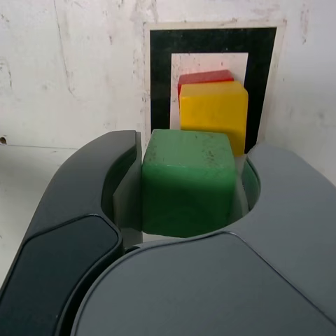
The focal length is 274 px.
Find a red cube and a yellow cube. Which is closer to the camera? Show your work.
Red cube: pixel (204, 77), depth: about 20.7 cm
Yellow cube: pixel (214, 112), depth: about 16.1 cm
Depths: 16.1 < 20.7
Closer: yellow cube
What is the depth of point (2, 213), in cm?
35.1
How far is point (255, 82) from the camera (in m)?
0.223
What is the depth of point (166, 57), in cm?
22.7
